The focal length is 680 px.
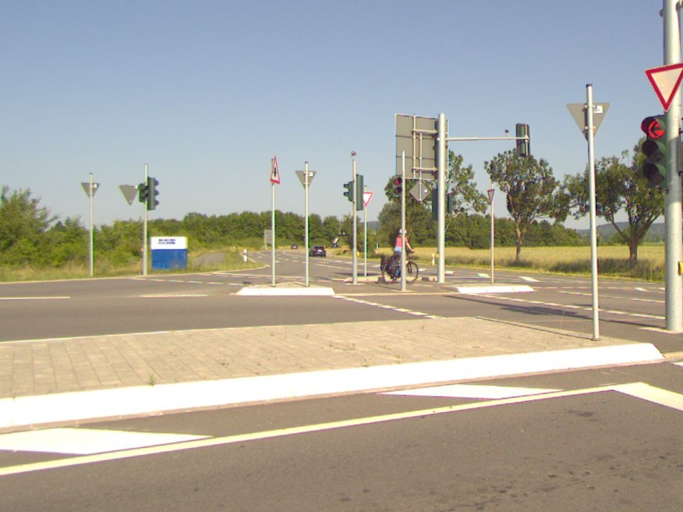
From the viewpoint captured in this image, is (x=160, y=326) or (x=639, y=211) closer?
(x=160, y=326)

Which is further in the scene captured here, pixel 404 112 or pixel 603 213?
pixel 603 213

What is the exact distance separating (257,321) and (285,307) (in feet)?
10.3

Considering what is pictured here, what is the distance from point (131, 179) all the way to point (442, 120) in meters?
11.6

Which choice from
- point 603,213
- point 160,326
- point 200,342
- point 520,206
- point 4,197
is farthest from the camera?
point 520,206

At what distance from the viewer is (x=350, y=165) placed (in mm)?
22367

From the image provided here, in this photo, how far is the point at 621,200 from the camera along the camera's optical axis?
45.6 metres

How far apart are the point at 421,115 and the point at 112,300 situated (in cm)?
1478

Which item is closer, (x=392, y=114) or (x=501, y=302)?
(x=501, y=302)

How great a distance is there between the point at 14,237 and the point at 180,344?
1302 inches

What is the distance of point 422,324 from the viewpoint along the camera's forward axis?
9777 mm

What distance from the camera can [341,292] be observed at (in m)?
17.2

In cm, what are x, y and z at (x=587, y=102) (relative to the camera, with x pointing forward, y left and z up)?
(851, -324, 194)

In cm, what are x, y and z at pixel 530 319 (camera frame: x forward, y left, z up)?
(1143, -329, -106)

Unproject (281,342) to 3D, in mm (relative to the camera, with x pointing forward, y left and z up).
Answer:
(7908, 661, -946)

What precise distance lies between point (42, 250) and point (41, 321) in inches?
1157

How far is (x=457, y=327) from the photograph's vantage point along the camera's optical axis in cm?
926

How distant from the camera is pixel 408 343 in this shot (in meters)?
7.90

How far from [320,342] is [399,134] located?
17.8 meters

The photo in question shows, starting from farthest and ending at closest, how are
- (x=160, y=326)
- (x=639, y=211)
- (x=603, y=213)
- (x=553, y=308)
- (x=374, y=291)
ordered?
(x=603, y=213) > (x=639, y=211) > (x=374, y=291) > (x=553, y=308) > (x=160, y=326)

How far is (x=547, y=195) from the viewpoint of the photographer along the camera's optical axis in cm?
5293

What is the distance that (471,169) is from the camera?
235 ft

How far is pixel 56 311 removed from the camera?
12.0m
